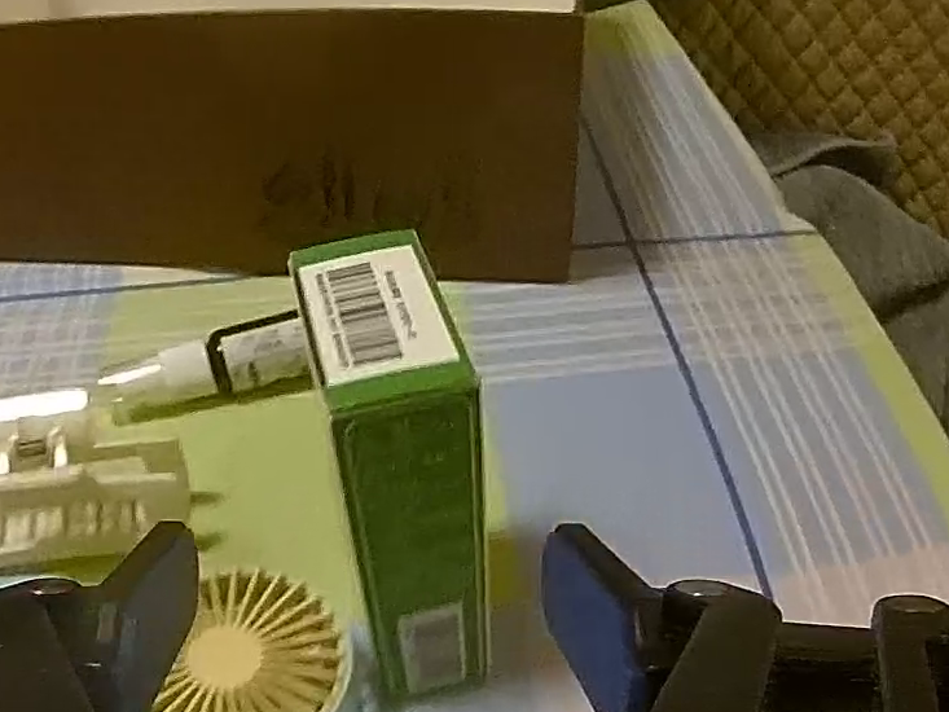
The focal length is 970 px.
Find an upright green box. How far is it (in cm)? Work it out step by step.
Pixel: (411, 466)
Opposite edges: (339, 479), (483, 446)
Size in the image = √((483 − 339)² + (479 − 446)²) = 148 px
True size ≈ 3.0 cm
Distance from the camera = focal length × true size ÷ size in the image = 970 × 3.0 ÷ 148 = 19.7 cm
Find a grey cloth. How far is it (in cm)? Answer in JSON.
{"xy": [926, 322], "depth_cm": 68.5}
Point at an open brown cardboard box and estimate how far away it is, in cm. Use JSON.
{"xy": [214, 140], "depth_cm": 37.4}
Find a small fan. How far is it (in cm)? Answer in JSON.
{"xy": [259, 693], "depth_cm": 22.4}
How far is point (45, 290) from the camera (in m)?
0.420
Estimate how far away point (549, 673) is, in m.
0.258
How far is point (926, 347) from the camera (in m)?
0.676
